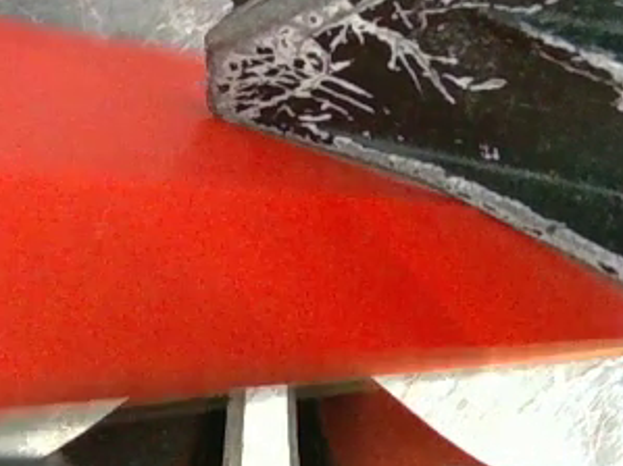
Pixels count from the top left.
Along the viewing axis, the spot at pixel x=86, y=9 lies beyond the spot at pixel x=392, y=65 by 6 cm.
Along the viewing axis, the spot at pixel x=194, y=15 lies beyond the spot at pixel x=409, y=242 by 8 cm.
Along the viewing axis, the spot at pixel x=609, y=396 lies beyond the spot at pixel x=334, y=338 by 21 cm.
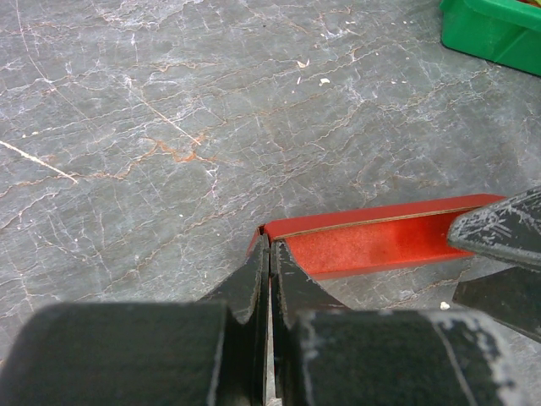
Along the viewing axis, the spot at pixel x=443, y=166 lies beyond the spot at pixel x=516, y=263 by 16 cm.
